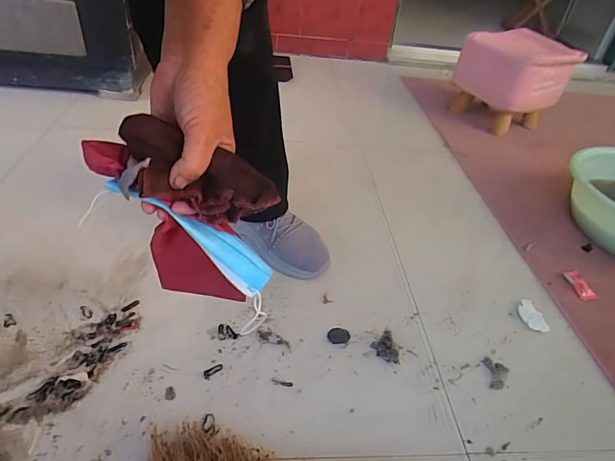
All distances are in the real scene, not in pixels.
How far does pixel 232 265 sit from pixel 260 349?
0.247m

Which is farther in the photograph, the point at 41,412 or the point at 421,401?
the point at 421,401

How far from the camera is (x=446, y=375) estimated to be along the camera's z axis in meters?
0.581

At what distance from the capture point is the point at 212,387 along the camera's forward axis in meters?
0.536

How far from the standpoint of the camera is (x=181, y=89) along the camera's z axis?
0.338 metres

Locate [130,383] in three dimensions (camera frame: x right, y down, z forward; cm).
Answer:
(-23.1, 20.0, 53.0)

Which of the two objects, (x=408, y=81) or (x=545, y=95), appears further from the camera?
(x=408, y=81)

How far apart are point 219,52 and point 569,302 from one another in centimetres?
70.1

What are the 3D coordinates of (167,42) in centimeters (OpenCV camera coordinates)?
(-12.3, -16.5, 35.5)

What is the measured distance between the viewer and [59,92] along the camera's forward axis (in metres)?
1.137

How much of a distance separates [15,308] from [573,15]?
2.663 metres

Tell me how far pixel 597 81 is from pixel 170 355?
2.063 metres

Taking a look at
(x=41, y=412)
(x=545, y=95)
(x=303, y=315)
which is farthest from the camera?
(x=545, y=95)

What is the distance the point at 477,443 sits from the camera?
50.8 cm

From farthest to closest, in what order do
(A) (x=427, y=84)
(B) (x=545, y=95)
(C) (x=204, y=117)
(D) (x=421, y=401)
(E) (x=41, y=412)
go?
(A) (x=427, y=84) > (B) (x=545, y=95) > (D) (x=421, y=401) > (E) (x=41, y=412) > (C) (x=204, y=117)

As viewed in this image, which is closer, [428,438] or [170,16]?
[170,16]

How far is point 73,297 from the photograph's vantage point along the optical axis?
2.059 ft

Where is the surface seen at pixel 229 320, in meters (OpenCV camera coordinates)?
(-0.120, 0.138, 0.621)

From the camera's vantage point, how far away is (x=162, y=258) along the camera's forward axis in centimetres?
42.9

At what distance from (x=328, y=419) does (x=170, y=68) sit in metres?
0.444

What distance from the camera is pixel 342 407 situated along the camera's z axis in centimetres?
53.7

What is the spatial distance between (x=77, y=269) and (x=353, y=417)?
497 millimetres

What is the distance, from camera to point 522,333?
2.150 feet
